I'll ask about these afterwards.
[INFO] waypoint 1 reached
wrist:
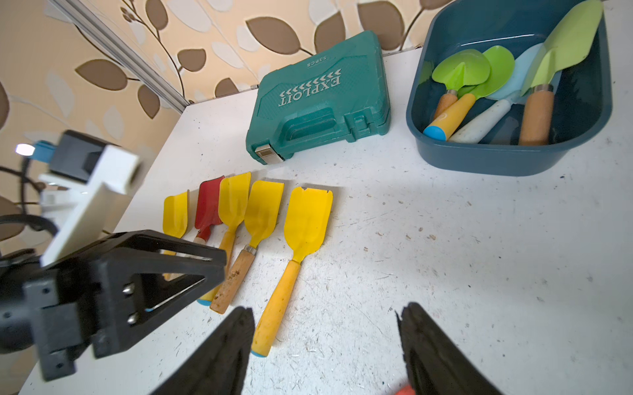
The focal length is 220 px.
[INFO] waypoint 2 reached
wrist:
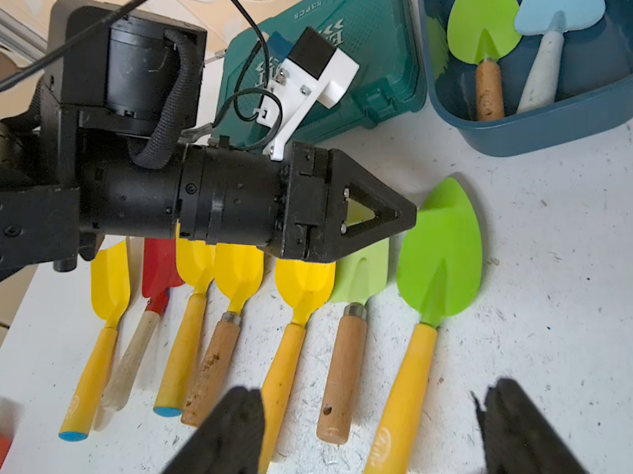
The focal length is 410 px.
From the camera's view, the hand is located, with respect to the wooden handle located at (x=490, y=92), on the left.
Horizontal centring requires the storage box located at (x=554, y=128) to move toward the left.
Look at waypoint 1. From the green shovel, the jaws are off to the left as seen in the photo.
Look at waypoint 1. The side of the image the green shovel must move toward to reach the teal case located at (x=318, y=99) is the left.
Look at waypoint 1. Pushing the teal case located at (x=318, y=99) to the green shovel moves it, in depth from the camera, closer
